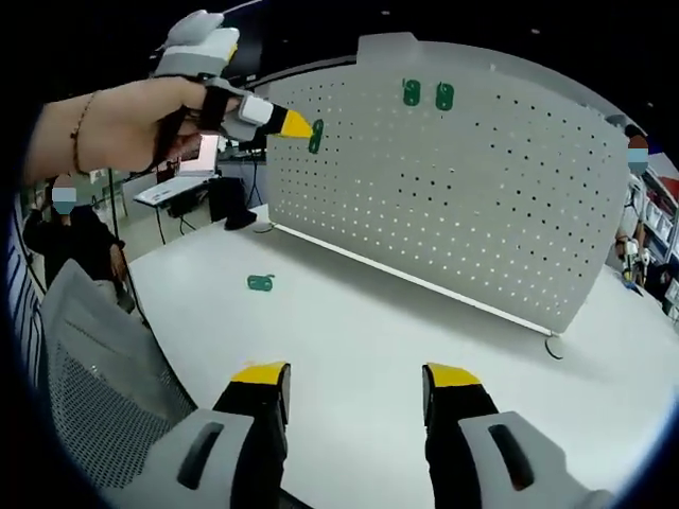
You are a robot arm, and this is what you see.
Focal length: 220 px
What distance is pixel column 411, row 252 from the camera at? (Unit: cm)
roughly 37.7 cm
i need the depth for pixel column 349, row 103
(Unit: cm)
roughly 31.8 cm
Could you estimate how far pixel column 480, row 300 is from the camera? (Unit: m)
roughly 0.336 m
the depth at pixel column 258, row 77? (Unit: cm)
roughly 323.5 cm
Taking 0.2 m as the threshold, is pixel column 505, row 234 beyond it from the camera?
yep
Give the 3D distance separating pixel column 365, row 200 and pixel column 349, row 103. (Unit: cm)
roughly 18.1 cm
